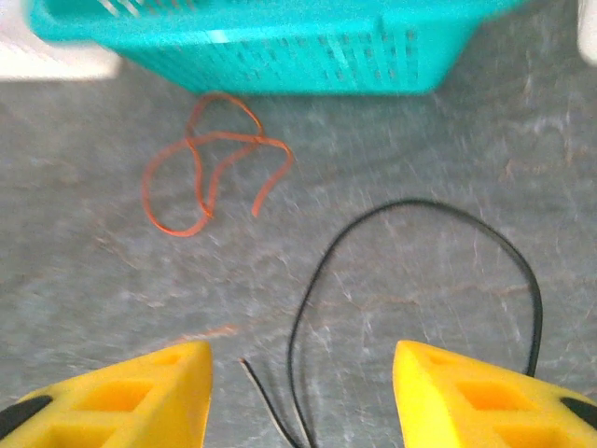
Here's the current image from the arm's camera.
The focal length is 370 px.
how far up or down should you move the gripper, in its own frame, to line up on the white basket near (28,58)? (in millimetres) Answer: 63 up
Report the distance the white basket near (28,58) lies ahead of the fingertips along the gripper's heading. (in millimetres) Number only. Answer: 245
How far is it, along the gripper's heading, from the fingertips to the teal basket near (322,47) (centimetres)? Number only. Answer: 13.5
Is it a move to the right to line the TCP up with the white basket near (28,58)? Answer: no
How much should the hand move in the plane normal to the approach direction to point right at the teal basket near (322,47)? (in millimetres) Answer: 10 right, 71 up
